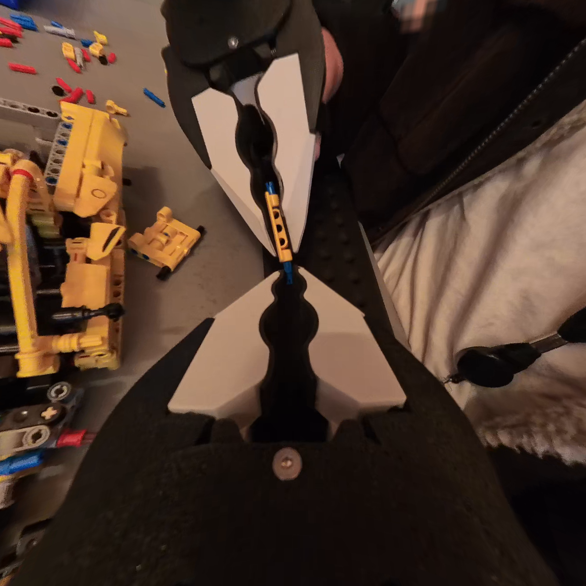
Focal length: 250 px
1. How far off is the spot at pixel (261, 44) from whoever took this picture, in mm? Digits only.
131
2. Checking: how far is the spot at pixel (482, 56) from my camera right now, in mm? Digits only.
164
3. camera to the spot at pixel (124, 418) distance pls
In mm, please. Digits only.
61
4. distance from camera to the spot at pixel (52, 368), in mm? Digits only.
96
